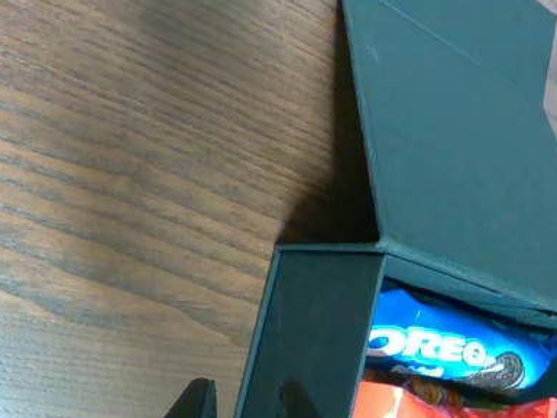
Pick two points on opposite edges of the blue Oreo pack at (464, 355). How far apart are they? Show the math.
True span: about 3.8 cm
Opposite edges: (459, 381), (473, 315)
Span in the image = sqrt((473 - 459)^2 + (381 - 315)^2) = 67 px
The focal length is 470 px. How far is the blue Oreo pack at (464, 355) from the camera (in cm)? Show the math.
Depth = focal length * true span / span in the image = 470 * 3.8 / 67 = 26.7 cm
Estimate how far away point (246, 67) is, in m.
0.249
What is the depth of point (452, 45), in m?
0.316
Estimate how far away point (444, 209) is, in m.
0.218
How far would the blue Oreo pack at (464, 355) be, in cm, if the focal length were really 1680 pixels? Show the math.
Depth = focal length * true span / span in the image = 1680 * 3.8 / 67 = 95.3 cm
